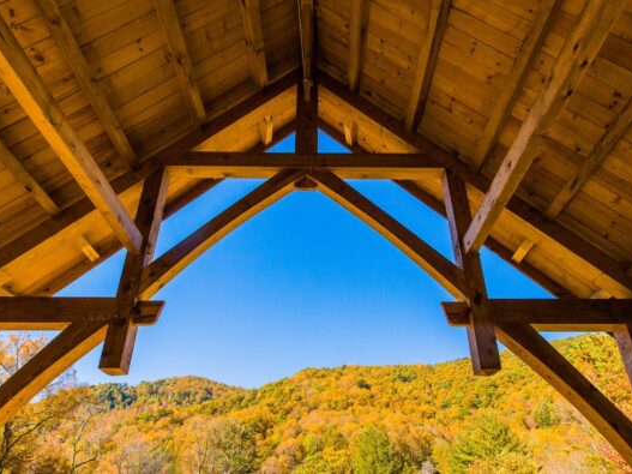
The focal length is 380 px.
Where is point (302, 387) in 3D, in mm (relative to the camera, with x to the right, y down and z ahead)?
(-932, 10140, 26001)

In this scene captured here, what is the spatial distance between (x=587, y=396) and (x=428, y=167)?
1934 millimetres

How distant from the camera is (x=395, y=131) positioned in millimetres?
3511

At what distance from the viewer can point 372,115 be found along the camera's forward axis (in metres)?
3.58

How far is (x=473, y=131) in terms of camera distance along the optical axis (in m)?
3.10

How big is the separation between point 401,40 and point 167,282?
255 centimetres

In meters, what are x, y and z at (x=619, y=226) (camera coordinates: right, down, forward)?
(2.05, -0.07, 2.68)

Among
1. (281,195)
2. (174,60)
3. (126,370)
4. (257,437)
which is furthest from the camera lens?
(257,437)

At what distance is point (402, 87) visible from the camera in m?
3.27

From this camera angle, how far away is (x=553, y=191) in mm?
2873

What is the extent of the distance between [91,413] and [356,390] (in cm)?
1571

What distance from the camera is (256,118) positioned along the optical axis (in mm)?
3858

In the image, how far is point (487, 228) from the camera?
97.5 inches

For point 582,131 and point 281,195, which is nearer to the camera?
point 582,131

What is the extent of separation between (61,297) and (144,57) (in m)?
1.80

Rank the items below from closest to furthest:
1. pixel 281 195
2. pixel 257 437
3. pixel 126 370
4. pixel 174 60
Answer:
pixel 126 370 → pixel 174 60 → pixel 281 195 → pixel 257 437

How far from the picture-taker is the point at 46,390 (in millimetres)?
12859

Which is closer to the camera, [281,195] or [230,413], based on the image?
[281,195]

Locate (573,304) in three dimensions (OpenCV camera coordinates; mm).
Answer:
(1770, 462, 2715)

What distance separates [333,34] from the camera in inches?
135

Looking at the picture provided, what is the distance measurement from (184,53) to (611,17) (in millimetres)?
2497

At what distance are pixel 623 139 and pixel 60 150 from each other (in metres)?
3.16
